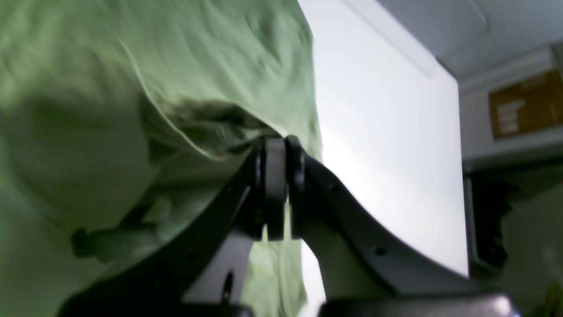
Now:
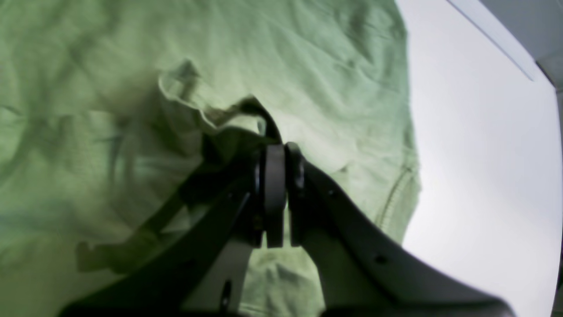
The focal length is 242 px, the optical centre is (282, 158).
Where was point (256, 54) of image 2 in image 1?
[170, 53]
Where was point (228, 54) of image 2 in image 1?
[143, 53]
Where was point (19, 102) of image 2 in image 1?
out of view
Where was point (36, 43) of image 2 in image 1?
out of view
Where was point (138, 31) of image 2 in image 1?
[52, 32]
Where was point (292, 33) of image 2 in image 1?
[204, 35]
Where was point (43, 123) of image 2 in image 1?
out of view
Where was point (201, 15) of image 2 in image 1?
[113, 15]
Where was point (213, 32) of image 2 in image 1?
[127, 34]
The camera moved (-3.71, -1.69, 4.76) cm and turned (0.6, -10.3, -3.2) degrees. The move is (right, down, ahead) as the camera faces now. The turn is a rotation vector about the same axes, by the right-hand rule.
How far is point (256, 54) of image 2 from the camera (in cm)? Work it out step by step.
Match in image 1: (170, 53)
Lens distortion: small
With the camera's turn undone = (170, 53) rotated by (-0.6, 10.3, 3.2) degrees = (225, 58)
Parallax in x = 225 - 256 = -31 px
Pixels from centre = 225 - 282 = -57 px
Depth = (focal length × move right - pixels from centre × move ahead) / parallax = (242 × (-3.71) - (-57) × 4.76) / (-31) = (-897.82 - (-271.32)) / (-31) = -626.5 / (-31) = 20.2 cm
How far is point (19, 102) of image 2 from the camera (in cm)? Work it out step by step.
Match in image 1: out of view, so can't triangulate
Estimated depth ≈ 12.9 cm
